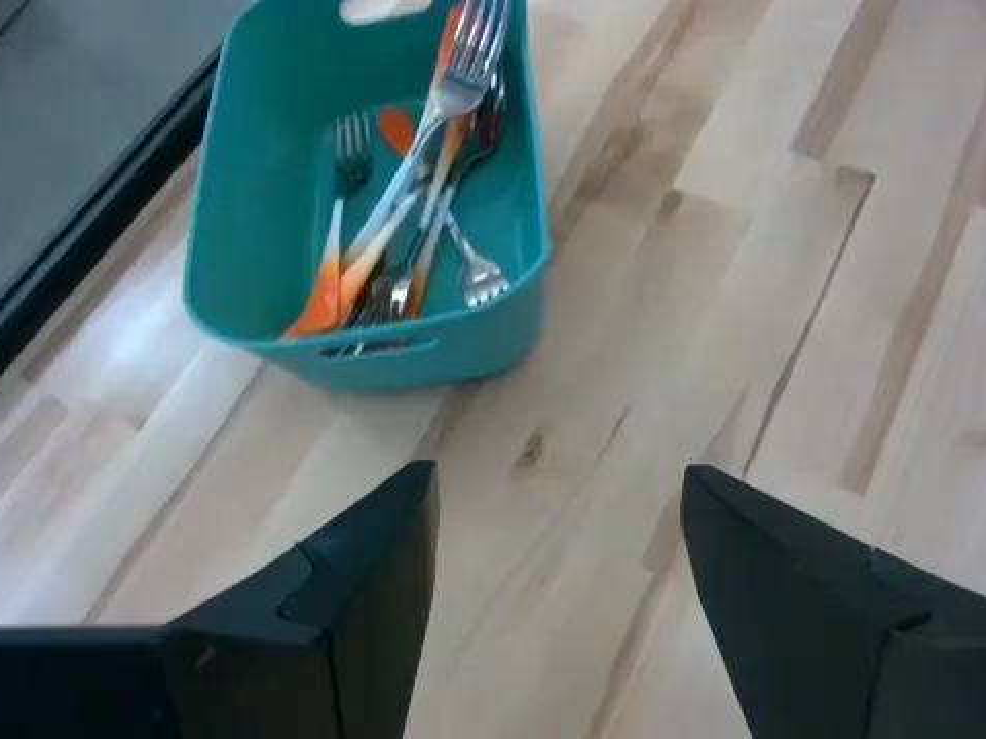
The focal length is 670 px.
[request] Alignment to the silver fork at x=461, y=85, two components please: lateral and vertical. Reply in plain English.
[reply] Needs 1.2 inches to the left and 3.1 inches up to point at the silver fork at x=461, y=85.
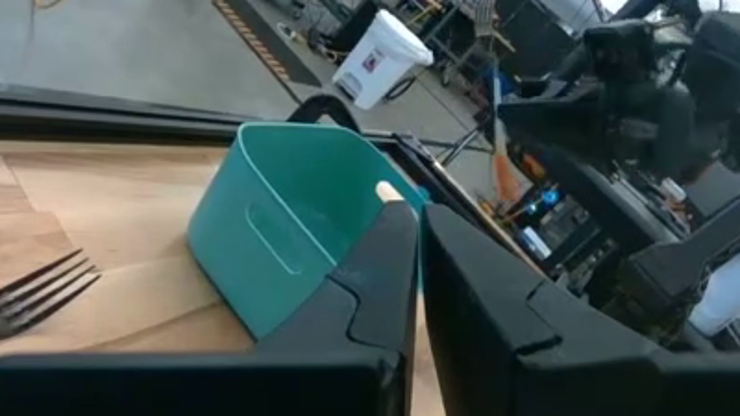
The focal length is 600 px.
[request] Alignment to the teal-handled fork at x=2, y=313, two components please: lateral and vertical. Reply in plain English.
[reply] Needs 6.4 inches to the left and 4.2 inches down to point at the teal-handled fork at x=2, y=313.
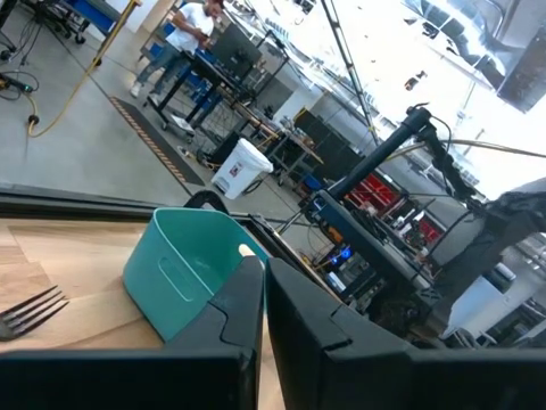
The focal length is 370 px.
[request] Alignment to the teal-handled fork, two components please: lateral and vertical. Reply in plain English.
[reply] Needs 6.4 inches to the left and 4.2 inches down to point at the teal-handled fork.
